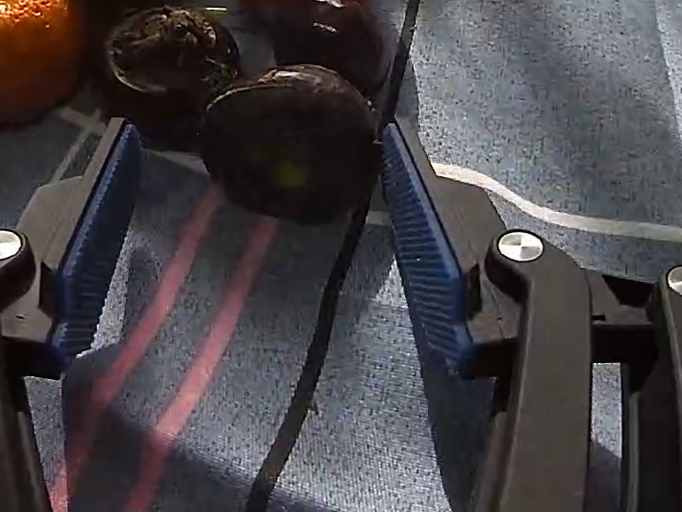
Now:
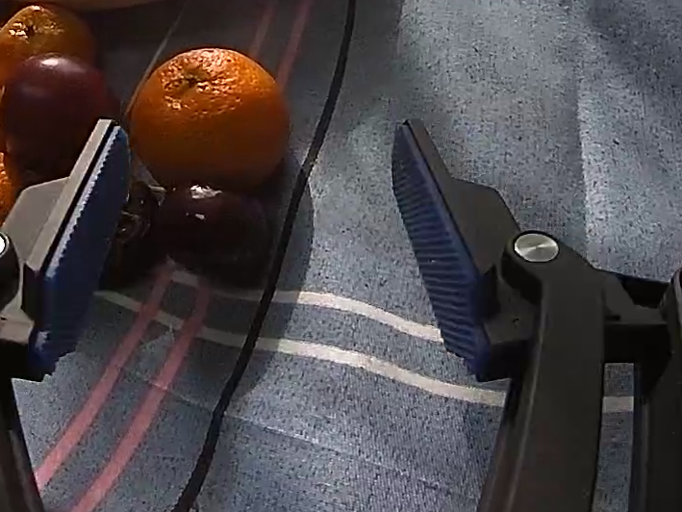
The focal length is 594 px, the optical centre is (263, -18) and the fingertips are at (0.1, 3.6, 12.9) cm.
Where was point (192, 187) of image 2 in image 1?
out of view
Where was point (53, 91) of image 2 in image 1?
out of view
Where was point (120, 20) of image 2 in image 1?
out of view
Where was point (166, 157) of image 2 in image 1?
out of view
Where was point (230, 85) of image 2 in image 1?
out of view
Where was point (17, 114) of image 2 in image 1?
out of view
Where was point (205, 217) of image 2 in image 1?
[333, 28]
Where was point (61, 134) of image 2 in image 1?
out of view
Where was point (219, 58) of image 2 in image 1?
out of view
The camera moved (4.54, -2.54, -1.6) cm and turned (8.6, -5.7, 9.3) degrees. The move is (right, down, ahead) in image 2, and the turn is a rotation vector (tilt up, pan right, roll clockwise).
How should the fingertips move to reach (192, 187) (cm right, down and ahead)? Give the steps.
Match in image 1: out of view, so can't triangulate
Estimated depth: about 14.7 cm
Right of the camera: about -1.8 cm
Down from the camera: about 5.3 cm
From the fingertips = (right, down, depth) - fingertips = (-1.8, 5.3, 14.7) - (0.1, 3.6, 12.9) = (-1.9, 1.7, 1.8) cm
Between the fingers? no
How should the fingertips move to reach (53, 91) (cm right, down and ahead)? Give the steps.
Match in image 1: out of view, so can't triangulate
Estimated depth: about 17.5 cm
Right of the camera: about -6.6 cm
Down from the camera: about 3.4 cm
From the fingertips = (right, down, depth) - fingertips = (-6.6, 3.4, 17.5) - (0.1, 3.6, 12.9) = (-6.7, -0.2, 4.6) cm
Between the fingers? no
